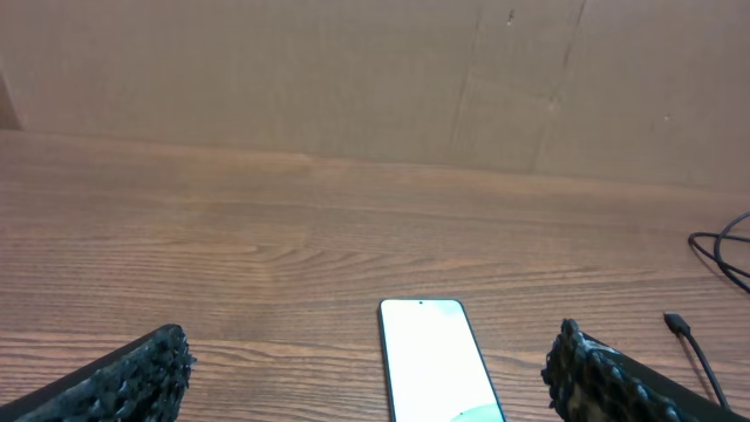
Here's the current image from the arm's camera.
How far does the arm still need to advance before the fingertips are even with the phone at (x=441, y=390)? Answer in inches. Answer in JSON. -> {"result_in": 4.4}
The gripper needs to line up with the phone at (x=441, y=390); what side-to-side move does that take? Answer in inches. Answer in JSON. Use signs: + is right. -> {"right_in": 1.8}
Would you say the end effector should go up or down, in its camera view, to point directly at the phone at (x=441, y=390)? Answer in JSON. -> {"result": "down"}
